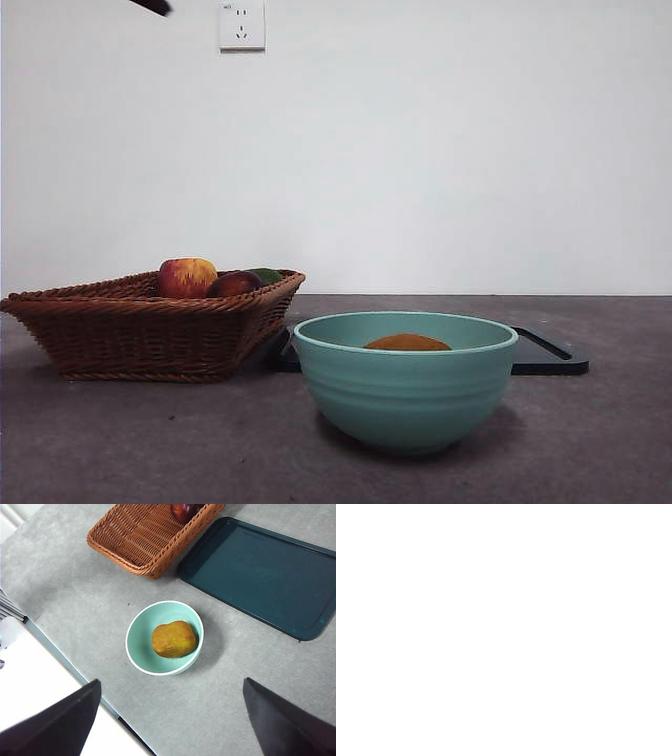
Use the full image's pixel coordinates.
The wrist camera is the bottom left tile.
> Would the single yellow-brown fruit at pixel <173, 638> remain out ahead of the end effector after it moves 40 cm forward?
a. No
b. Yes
a
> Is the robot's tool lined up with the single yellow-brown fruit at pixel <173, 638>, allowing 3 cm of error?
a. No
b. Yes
a
